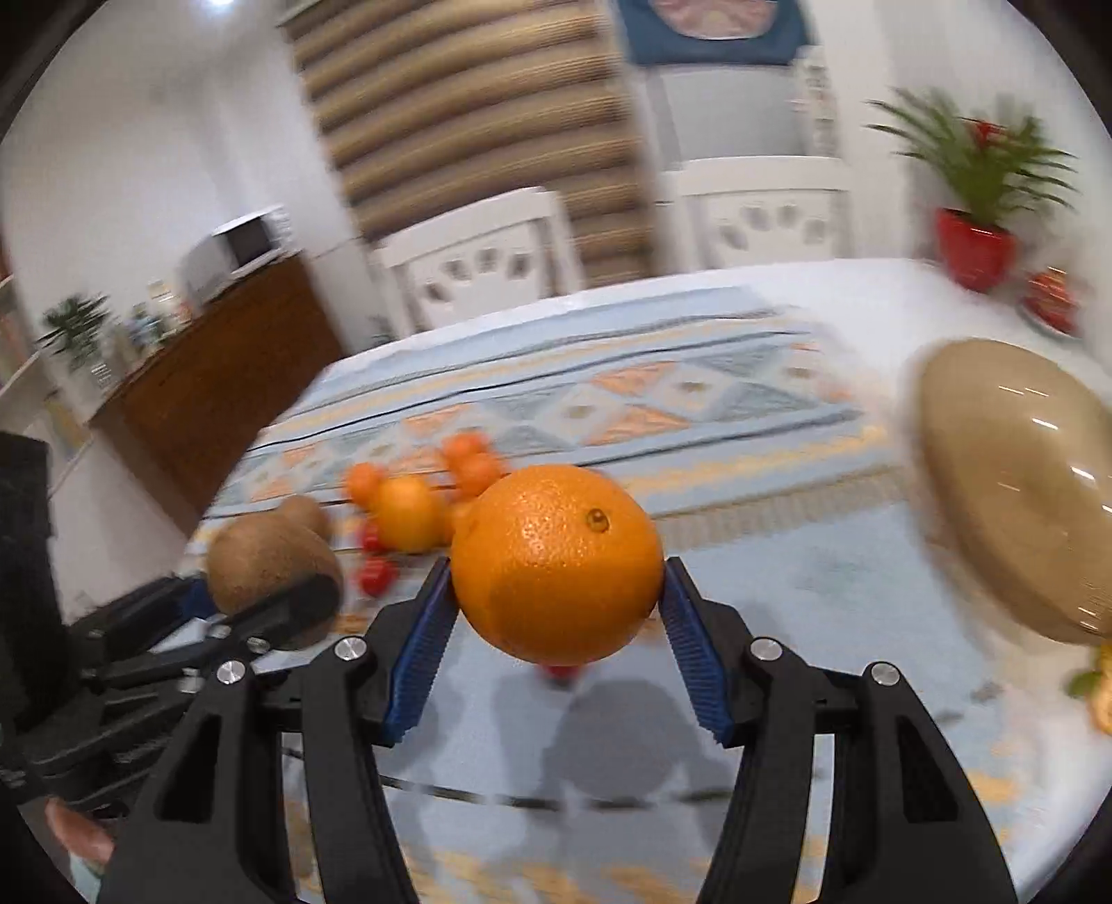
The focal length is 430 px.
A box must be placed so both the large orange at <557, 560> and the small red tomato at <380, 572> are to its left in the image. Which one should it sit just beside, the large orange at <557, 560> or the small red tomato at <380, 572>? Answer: The large orange
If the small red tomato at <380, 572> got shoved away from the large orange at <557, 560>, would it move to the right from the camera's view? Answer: No
